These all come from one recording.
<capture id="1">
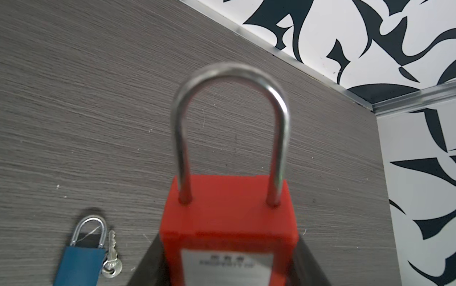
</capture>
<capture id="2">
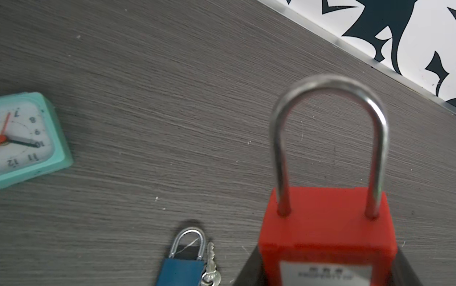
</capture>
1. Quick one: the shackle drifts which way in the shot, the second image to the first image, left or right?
left
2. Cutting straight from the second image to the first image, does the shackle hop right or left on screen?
left
